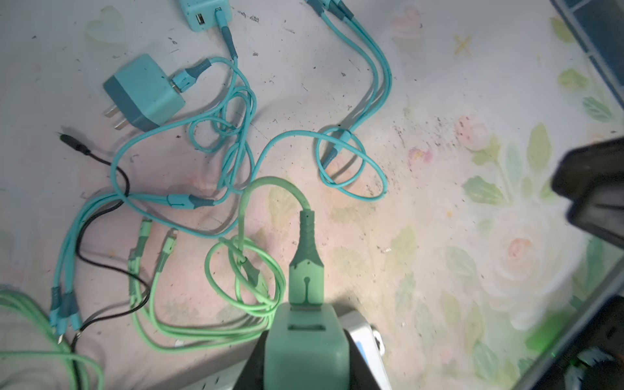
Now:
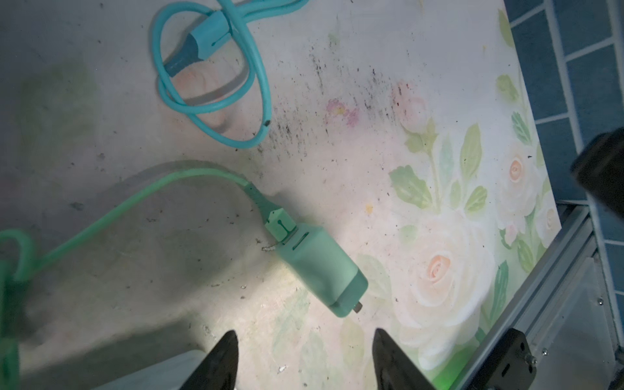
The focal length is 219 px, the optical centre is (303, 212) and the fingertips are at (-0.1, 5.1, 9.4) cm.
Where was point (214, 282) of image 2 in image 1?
[358, 273]
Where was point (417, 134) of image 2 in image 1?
[481, 150]
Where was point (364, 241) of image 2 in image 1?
[449, 237]
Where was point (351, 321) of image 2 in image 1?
[447, 293]
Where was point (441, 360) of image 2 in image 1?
[533, 324]
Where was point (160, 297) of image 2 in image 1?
[333, 283]
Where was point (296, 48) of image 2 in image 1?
[384, 126]
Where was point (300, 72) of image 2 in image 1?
[389, 139]
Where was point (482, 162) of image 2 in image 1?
[552, 153]
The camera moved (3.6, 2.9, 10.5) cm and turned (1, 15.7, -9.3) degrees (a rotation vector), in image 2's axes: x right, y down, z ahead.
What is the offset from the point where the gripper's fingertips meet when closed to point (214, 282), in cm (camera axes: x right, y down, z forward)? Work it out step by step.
In image 1: (358, 273)
Lens distortion: small
Without the rotation = (358, 273) rotated by (-1, -15.7, 9.3) degrees = (287, 279)
Disparity in x = 287 - 214 = 73 px
Pixels from centre = 287 - 303 = -16 px
Depth = (focal length · move right - pixels from centre · move ahead) / disparity = (219 · 3.6 - (-16) · 10.5) / 73 = (788.4 - (-168)) / 73 = 956.4 / 73 = 13.1 cm
Right of the camera ≈ -5.3 cm
Down from the camera ≈ 3.9 cm
Offset = (right, down, depth) - fingertips = (-5.3, 3.9, 13.1) - (-0.1, 5.1, 9.4) = (-5.2, -1.2, 3.7) cm
Would the fingertips close on that exact spot? no
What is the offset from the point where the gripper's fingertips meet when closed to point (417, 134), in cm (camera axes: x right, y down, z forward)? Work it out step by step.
In image 1: (481, 150)
Lens distortion: small
Without the rotation = (481, 150) rotated by (-1, -15.7, 9.3) degrees = (403, 184)
Disparity in y = 184 - 134 = 50 px
Pixels from centre = 184 - 212 = -28 px
Depth = (focal length · move down - pixels from centre · move ahead) / disparity = (219 · 2.9 - (-28) · 10.5) / 50 = (635.1 - (-294)) / 50 = 929.1 / 50 = 18.6 cm
Right of the camera ≈ 9.7 cm
Down from the camera ≈ -6.2 cm
Offset = (right, down, depth) - fingertips = (9.7, -6.2, 18.6) - (-0.1, 5.1, 9.4) = (9.8, -11.3, 9.2) cm
Would the fingertips close on that exact spot? no
